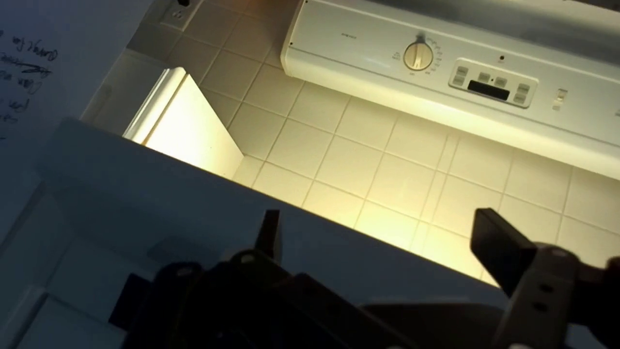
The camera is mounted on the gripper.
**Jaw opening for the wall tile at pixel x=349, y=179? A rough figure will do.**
Approx. 12 cm

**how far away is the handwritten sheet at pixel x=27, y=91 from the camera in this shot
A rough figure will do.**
Approx. 44 cm

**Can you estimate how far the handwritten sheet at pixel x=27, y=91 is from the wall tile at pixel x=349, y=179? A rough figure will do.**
Approx. 56 cm

